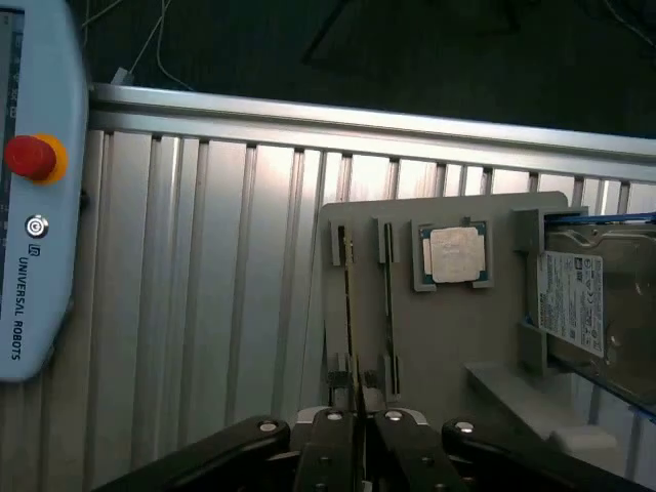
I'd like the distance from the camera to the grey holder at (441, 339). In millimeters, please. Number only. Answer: 338
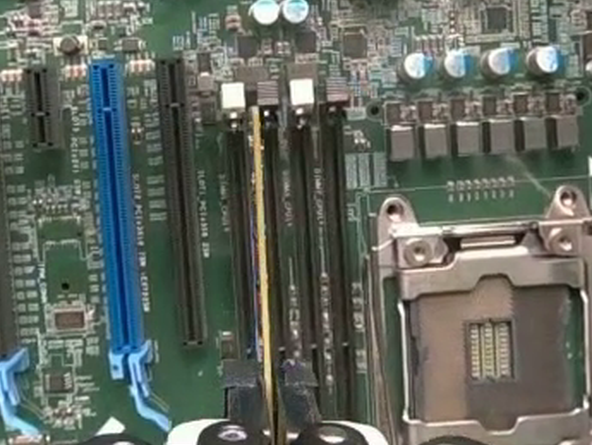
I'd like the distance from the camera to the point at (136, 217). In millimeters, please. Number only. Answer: 212
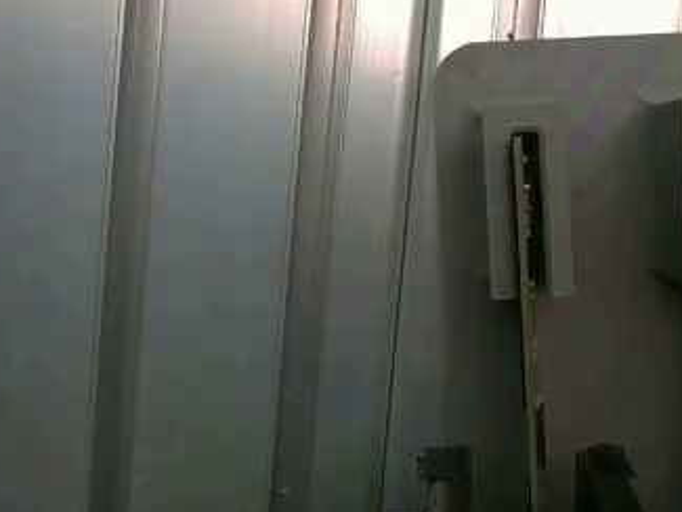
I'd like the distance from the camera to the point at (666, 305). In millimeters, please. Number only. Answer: 166
